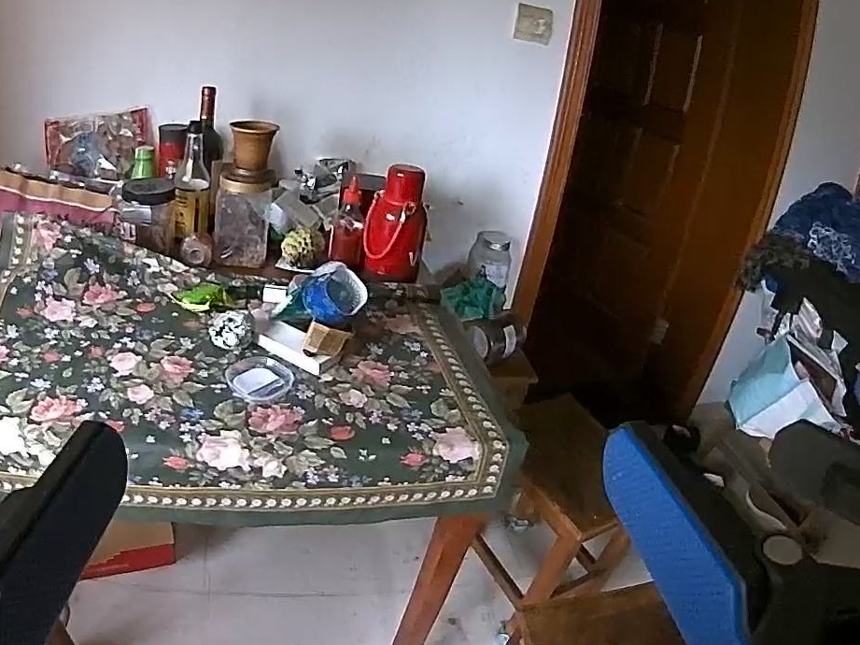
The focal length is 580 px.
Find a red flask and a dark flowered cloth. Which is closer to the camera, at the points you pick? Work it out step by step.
Red flask: pixel (398, 216), depth ≈ 94.5 cm
Dark flowered cloth: pixel (76, 334), depth ≈ 71.9 cm
Depths: 71.9 < 94.5
Closer: dark flowered cloth
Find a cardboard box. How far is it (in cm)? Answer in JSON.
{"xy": [128, 545], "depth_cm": 104.7}
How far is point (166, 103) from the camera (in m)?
1.145
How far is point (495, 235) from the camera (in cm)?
136.6
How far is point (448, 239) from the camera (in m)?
1.389
